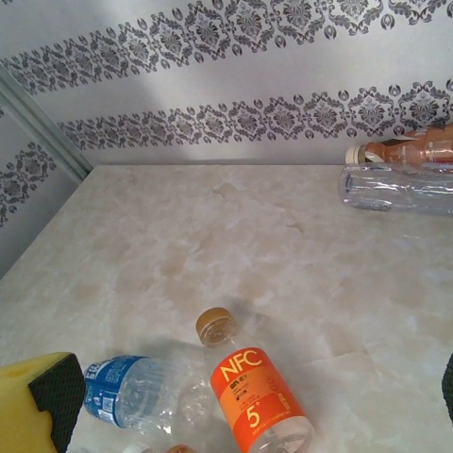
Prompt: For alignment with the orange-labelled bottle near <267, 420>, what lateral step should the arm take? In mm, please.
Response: Right: 4 mm

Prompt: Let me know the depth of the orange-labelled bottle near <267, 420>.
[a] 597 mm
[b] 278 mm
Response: [b]

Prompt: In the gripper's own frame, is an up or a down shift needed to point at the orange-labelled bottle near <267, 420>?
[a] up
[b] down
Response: [b]

